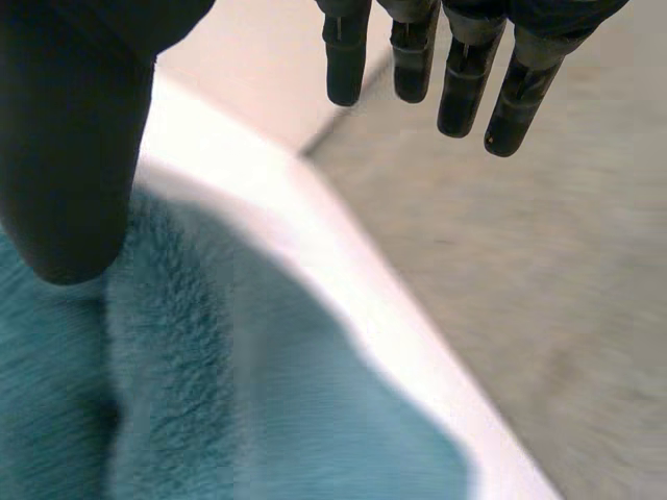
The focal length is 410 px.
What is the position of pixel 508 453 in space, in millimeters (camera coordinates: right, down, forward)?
(214, 249, 489)

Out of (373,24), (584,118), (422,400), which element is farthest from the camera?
(373,24)

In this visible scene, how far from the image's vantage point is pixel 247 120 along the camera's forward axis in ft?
2.415

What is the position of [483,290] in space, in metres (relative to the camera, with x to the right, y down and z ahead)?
(0.228, 0.065, 0.609)

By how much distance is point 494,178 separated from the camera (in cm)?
63.2

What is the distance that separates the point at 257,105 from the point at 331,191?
0.684 ft

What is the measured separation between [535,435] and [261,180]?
508 millimetres

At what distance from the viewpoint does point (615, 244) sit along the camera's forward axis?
0.522 metres

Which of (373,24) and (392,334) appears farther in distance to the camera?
(373,24)

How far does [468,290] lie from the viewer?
622 mm

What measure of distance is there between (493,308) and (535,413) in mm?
145

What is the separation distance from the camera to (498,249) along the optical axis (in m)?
0.607

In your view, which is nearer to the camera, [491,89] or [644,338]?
[644,338]

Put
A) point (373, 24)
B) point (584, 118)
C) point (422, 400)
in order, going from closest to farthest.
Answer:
1. point (422, 400)
2. point (584, 118)
3. point (373, 24)

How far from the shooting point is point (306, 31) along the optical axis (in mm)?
678

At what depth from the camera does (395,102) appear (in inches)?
30.25

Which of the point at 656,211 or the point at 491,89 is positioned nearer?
the point at 656,211

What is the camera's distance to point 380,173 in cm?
75.8

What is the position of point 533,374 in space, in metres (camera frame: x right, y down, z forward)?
(0.273, 0.172, 0.548)

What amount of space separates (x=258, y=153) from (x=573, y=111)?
47.6 cm

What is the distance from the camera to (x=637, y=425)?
475 millimetres

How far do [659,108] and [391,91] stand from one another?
1.369ft

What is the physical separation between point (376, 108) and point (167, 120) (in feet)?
1.362
